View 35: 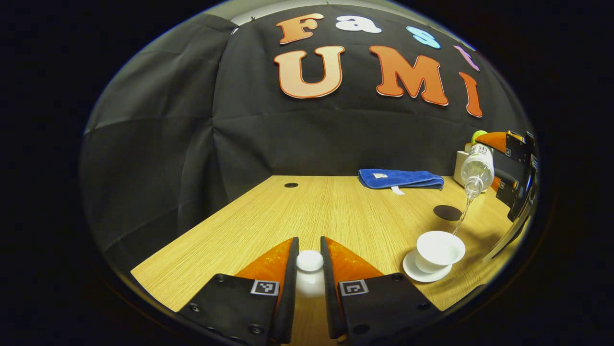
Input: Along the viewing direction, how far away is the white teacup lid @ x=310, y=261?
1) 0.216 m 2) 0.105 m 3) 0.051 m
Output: 2) 0.105 m
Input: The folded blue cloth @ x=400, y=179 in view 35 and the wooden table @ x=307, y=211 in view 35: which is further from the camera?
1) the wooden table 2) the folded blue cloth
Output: 2) the folded blue cloth
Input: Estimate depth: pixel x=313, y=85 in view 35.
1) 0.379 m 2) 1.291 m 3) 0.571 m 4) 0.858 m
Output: 3) 0.571 m
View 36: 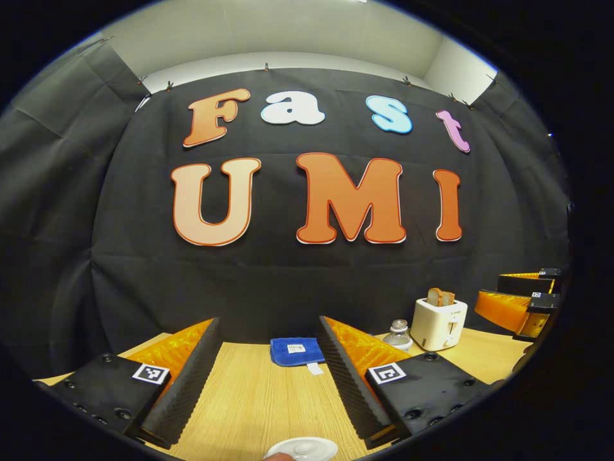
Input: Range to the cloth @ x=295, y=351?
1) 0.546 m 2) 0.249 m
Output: 1) 0.546 m
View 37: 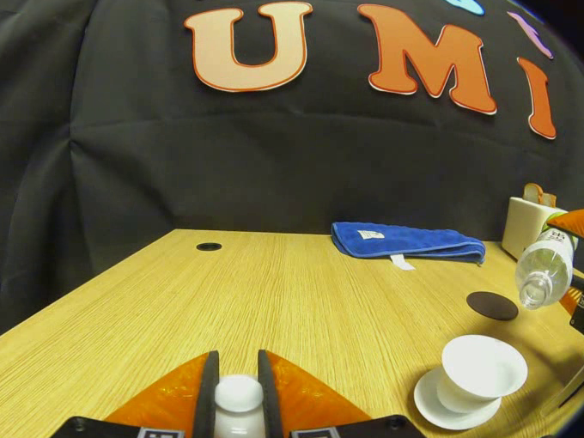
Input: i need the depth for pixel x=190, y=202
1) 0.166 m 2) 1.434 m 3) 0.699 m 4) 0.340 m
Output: 3) 0.699 m
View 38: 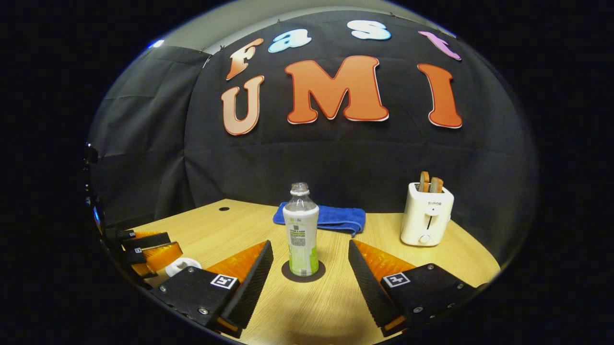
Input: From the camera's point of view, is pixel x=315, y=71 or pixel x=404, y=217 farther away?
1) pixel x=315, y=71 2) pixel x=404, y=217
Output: 1) pixel x=315, y=71
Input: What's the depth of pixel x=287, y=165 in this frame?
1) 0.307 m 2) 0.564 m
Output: 2) 0.564 m
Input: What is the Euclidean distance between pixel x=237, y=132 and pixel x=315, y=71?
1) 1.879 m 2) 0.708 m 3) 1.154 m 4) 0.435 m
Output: 4) 0.435 m
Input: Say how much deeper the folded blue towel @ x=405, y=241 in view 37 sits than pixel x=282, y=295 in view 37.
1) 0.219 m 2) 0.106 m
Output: 1) 0.219 m
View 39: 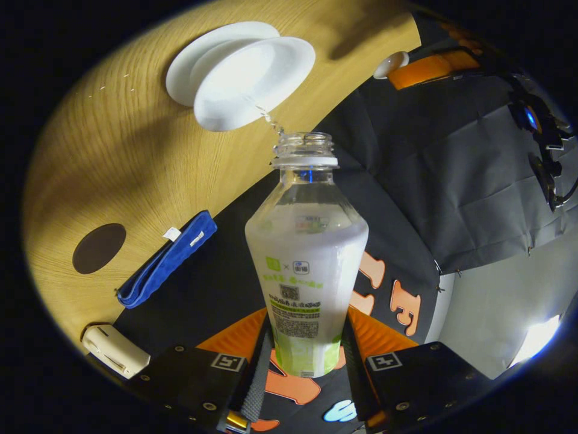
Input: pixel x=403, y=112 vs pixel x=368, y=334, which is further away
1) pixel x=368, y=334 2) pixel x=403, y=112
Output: 2) pixel x=403, y=112
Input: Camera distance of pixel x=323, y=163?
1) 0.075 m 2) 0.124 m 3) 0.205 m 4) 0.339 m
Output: 1) 0.075 m
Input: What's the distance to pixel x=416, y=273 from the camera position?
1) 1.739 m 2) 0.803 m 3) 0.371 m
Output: 2) 0.803 m
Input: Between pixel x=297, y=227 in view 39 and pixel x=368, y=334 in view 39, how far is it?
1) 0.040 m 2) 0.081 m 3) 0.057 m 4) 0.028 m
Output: 2) 0.081 m
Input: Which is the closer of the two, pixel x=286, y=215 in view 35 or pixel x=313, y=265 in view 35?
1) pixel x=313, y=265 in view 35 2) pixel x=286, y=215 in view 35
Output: 1) pixel x=313, y=265 in view 35
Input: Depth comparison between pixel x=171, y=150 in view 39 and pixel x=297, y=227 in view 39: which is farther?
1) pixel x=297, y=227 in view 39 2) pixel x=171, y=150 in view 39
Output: 2) pixel x=171, y=150 in view 39
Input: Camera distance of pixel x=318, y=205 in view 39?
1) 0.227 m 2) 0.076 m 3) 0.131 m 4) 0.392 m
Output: 2) 0.076 m
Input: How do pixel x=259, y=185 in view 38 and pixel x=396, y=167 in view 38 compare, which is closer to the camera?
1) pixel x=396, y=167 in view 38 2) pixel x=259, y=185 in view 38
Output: 1) pixel x=396, y=167 in view 38
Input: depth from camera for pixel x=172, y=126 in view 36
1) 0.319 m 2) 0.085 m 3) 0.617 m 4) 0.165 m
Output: 3) 0.617 m
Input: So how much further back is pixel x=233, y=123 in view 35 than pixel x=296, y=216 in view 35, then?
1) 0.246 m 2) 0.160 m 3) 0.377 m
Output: 1) 0.246 m
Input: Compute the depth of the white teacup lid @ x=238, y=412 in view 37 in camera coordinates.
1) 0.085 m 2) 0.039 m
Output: 1) 0.085 m
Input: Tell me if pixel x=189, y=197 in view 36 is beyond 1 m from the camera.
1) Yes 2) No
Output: 2) No
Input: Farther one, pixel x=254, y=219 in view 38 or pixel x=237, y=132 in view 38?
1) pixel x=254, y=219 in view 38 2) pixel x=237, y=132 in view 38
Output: 2) pixel x=237, y=132 in view 38
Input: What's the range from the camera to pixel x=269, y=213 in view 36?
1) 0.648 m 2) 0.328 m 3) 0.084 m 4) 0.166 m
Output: 1) 0.648 m
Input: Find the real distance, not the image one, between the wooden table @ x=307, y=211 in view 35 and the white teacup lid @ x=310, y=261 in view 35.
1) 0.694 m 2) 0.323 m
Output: 2) 0.323 m
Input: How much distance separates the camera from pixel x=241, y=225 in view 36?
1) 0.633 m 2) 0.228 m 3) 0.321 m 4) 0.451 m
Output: 1) 0.633 m
